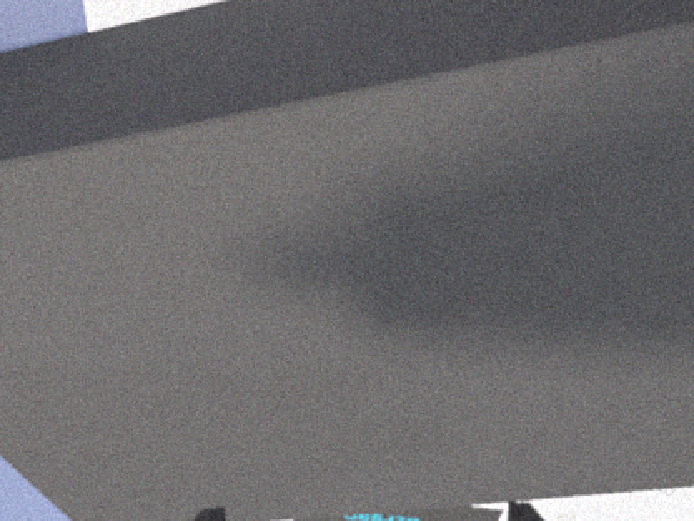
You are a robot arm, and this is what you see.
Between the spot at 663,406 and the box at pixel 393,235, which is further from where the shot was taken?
spot at 663,406
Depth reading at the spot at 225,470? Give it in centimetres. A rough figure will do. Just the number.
23
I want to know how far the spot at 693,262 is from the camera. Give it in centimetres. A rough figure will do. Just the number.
16
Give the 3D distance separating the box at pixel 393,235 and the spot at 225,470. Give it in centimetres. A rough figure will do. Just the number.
11
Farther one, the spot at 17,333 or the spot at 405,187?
spot at 17,333
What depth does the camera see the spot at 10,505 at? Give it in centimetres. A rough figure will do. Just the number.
37
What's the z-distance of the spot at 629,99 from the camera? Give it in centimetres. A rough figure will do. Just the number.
13
